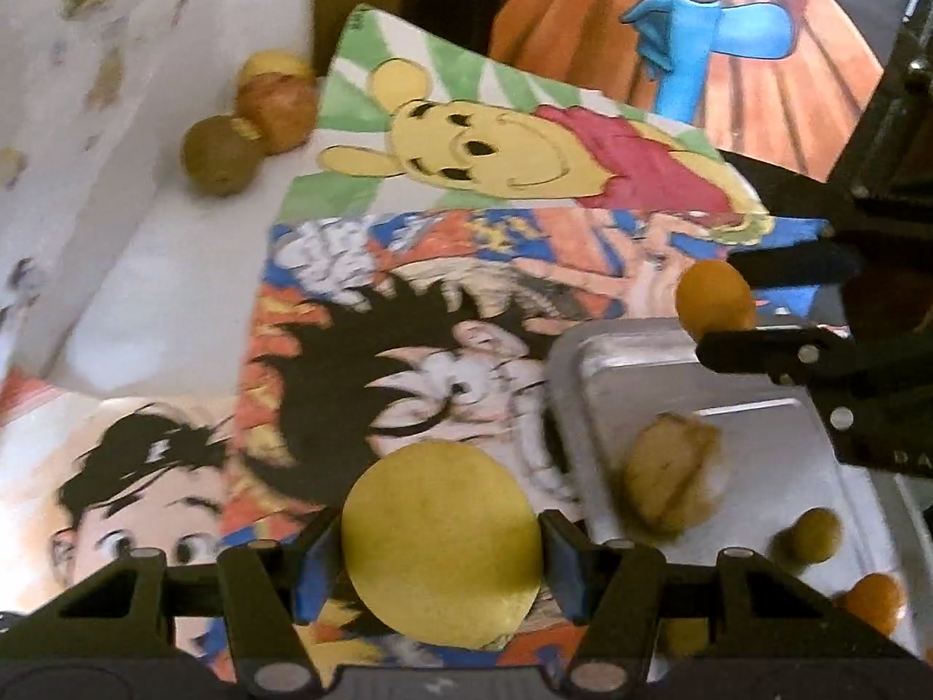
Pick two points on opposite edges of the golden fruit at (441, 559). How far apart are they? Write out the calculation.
Actual span ≈ 5.6 cm
Edges: (441, 441), (441, 645)
Span in pixels = 645 - 441 = 204 px
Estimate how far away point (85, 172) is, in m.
0.191
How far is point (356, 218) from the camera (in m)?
0.295
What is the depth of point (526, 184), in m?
0.349
